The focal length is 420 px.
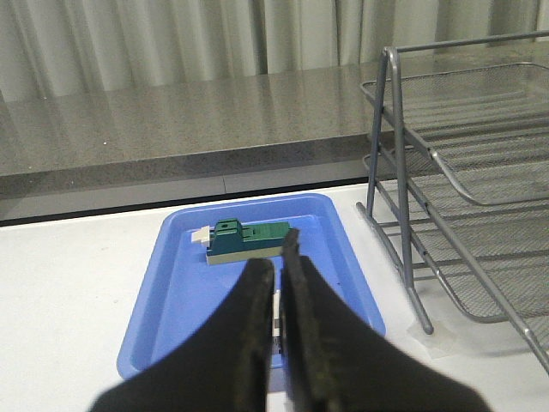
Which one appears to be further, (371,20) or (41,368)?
(371,20)

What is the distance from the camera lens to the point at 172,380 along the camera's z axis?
0.06 meters

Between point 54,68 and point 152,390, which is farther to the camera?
point 54,68

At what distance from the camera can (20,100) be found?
126.6cm

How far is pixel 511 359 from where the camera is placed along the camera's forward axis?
0.40m

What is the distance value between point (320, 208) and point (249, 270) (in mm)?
549

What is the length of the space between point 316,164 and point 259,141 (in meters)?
0.11

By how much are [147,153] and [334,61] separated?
2.466ft

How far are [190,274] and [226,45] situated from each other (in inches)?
35.27

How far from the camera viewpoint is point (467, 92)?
62.7 cm

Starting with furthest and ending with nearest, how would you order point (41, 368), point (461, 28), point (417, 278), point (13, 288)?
point (461, 28), point (13, 288), point (417, 278), point (41, 368)

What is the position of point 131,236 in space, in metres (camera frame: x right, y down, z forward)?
(-0.229, 0.079, 0.672)

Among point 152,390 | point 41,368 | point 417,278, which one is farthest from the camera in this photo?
point 417,278

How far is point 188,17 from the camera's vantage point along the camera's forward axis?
122.7 centimetres

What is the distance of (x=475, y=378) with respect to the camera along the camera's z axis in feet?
1.27

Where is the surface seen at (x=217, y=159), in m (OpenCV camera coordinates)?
(-0.099, -0.047, 0.719)

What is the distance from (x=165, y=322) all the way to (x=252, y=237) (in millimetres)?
156

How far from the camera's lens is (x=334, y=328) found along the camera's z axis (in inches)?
3.08

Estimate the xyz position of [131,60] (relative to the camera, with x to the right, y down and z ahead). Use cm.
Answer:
(-43.9, -38.6, 129.3)

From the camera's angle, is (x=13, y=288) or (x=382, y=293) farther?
(x=13, y=288)

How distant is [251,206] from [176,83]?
770 mm

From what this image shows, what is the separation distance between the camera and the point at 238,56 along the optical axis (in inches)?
50.19

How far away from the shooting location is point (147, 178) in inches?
28.66
